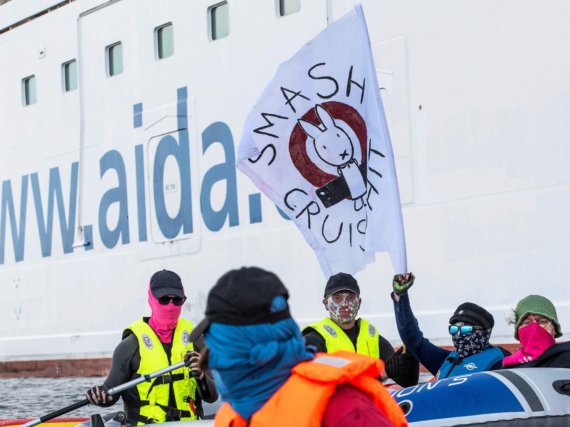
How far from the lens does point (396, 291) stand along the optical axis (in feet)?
27.9

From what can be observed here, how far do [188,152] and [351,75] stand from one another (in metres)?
16.5

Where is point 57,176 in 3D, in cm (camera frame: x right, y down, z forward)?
(-376, -62, 3061)

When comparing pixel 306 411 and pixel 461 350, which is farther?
pixel 461 350

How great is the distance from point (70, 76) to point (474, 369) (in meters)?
22.6

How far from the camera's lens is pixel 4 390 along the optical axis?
1102 inches

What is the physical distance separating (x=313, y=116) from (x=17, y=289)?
2281 cm

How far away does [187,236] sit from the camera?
2610cm

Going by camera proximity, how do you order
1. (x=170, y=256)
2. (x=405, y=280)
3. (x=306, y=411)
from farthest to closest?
(x=170, y=256), (x=405, y=280), (x=306, y=411)

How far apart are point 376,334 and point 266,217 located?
540 inches

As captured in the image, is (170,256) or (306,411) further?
(170,256)

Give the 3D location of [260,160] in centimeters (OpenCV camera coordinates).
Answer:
(-13, -28, 959)

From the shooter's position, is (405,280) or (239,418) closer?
(239,418)

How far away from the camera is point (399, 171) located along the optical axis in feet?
70.4

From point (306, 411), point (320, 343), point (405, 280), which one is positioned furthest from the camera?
point (320, 343)

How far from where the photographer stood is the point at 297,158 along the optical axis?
31.9 ft

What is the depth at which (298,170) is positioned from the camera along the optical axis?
9.71 meters

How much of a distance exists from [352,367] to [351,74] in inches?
257

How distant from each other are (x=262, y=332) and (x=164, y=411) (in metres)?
6.09

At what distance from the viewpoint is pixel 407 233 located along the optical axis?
21.4 metres

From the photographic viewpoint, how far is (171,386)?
30.7 feet

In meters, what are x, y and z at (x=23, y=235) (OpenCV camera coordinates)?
(-4.43, 0.38, 31.31)

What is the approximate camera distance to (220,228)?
25.2 meters
